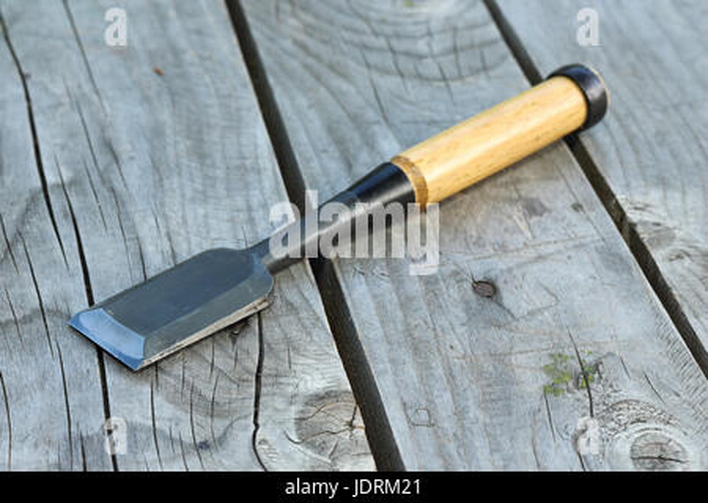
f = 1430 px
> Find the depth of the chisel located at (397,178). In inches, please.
21.5 in
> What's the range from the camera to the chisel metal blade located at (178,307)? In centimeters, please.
50.2 cm
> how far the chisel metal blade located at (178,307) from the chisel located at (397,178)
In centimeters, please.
10.1 cm
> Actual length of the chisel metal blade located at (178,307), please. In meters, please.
0.067 m
